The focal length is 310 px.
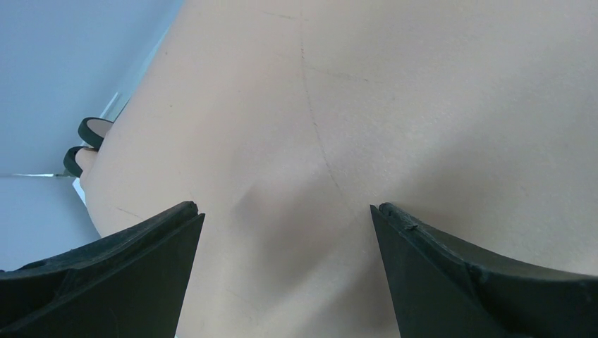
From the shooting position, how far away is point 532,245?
13.7 centimetres

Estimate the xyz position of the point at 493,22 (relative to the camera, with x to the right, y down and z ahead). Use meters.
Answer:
(0.098, -0.075, 0.151)

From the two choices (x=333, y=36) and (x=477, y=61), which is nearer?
(x=477, y=61)

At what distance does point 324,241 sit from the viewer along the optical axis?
17.3 centimetres

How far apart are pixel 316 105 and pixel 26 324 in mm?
151

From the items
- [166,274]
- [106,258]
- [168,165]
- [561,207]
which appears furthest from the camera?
[168,165]

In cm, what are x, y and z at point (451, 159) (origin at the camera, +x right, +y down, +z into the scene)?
(7.8, -0.7, 15.4)

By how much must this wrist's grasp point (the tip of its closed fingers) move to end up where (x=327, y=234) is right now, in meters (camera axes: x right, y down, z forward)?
(0.022, 0.018, 0.023)

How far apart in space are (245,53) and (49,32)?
0.396m

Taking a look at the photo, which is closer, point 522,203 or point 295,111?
point 522,203

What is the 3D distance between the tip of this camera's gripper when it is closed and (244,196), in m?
0.048

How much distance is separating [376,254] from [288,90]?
106mm

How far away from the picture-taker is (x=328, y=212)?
172 mm

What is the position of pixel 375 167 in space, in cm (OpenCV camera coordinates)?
(4.2, -0.3, 16.3)

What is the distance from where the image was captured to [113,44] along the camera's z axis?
0.484m

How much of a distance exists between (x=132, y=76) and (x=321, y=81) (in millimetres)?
500

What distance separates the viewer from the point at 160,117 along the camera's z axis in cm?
21.7

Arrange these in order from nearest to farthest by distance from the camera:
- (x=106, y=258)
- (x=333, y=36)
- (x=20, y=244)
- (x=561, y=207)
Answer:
(x=106, y=258)
(x=561, y=207)
(x=333, y=36)
(x=20, y=244)

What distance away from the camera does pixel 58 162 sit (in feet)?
1.922

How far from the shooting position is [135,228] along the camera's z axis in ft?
0.347

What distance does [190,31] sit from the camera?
20.9cm

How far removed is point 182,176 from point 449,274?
0.177 m

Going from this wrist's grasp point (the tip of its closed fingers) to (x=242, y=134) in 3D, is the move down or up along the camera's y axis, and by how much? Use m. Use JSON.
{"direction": "up", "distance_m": 0.041}

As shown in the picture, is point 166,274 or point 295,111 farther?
point 295,111

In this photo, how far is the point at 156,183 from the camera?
0.216 metres

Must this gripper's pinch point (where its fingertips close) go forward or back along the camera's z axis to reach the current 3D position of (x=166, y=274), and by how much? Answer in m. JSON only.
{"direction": "back", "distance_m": 0.038}

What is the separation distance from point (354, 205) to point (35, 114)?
563mm
